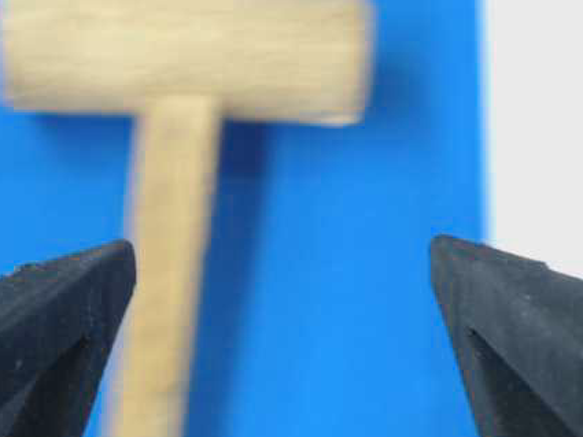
How far away from the viewer does pixel (436, 117) sit?
Answer: Estimated at 301 mm.
Find the distance between pixel (388, 228) and the camera.
Answer: Depth: 286 mm.
In this picture, how far from the camera is pixel (365, 329)?
Answer: Maybe 271 mm.
What's the camera depth reading for pixel (376, 230)?
Answer: I'd estimate 285 mm.
Report the depth value at pixel (421, 204).
Answer: It's roughly 289 mm from the lens.
camera to pixel (405, 200) distance pls
Answer: 289 mm from the camera.
distance pixel (436, 117) and pixel (376, 230)
Answer: I'd say 47 mm.
I want to know how far pixel (438, 154) is from the camera.
Answer: Close to 296 mm.
